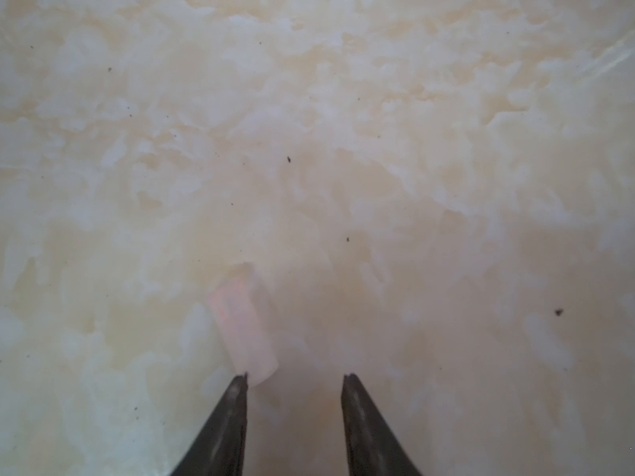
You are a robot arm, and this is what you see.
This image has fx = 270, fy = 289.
Prompt: What's the distance from my viewpoint to the spot at 390,263?
[A] 8 centimetres
[B] 12 centimetres
Response: [B]

Prompt: Report the depth value at the spot at 203,333.
[A] 11 centimetres
[B] 50 centimetres
[C] 5 centimetres
[D] 23 centimetres
Response: [A]

Prompt: Could you check which is nearer to the camera, the spot at 233,307 or the spot at 594,81?
[A] the spot at 233,307
[B] the spot at 594,81
Response: [A]

Prompt: Let me check the distance from the spot at 594,81 to the spot at 233,307.
[A] 14 centimetres
[B] 22 centimetres
[C] 5 centimetres
[D] 9 centimetres
Response: [B]

Prompt: Estimate depth: the spot at 104,33.
[A] 13 centimetres
[B] 24 centimetres
[C] 3 centimetres
[D] 7 centimetres
Response: [A]

Prompt: I need to know if the spot at 471,367 is closer than 20 centimetres to the camera.
[A] No
[B] Yes
Response: [B]

